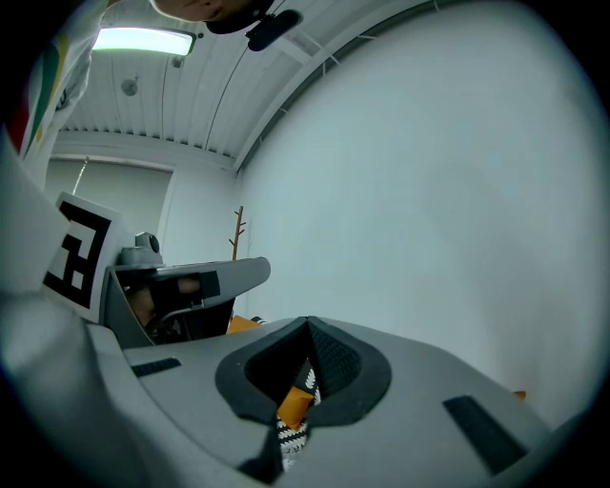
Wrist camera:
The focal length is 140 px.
Query: Can you see the coat stand?
Result: yep
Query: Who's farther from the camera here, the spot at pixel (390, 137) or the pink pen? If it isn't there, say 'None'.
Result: None
